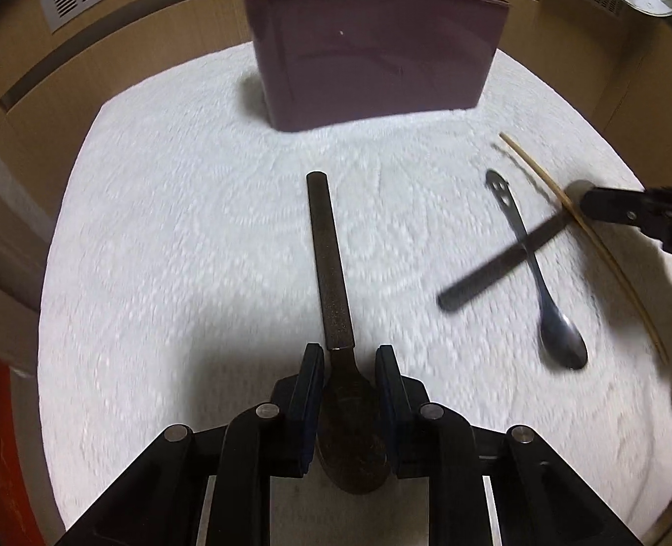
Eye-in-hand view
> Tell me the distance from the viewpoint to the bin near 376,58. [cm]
Depth: 15.6cm.
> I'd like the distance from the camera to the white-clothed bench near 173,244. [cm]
Roughly 15.7cm.
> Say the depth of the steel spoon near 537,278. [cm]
The depth is 14.0cm.
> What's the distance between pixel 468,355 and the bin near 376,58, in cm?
18.0cm or so.
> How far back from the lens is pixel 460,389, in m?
Roughly 0.118m.
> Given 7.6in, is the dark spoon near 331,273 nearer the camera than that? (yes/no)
Yes.
